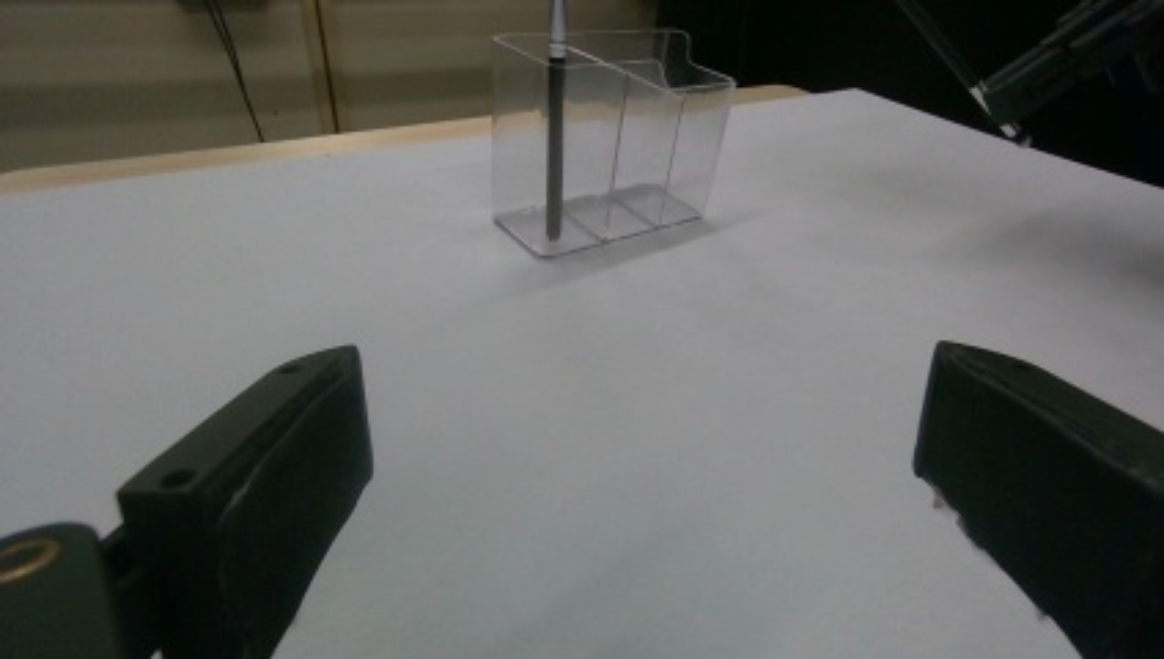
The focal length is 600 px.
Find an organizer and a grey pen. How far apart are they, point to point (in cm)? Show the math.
Organizer: at (649, 102), depth ~ 30.2 cm
Grey pen: at (555, 89), depth ~ 26.9 cm
Difference in the image plane ~ 4.6 cm
Depth difference = 30.2 - 26.9 = 3.3 cm
Straight-line distance = sqrt(difference in the image plane**2 + depth difference**2) = sqrt(4.6**2 + 3.3**2) = 5.7 cm
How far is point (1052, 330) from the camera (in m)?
0.316
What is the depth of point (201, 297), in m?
0.271
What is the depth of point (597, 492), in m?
0.205
